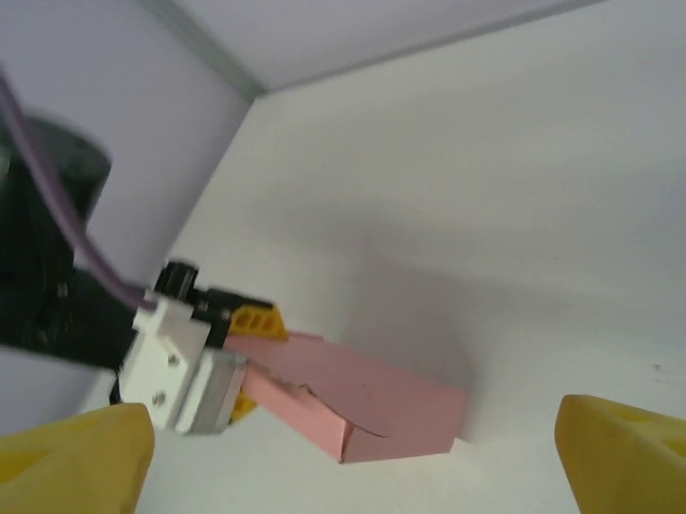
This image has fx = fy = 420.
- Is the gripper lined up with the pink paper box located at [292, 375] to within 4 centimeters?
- No
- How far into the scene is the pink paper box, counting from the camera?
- 21.7 centimeters
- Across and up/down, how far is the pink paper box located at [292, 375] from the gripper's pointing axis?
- 2.9 centimeters left, then 7.8 centimeters down
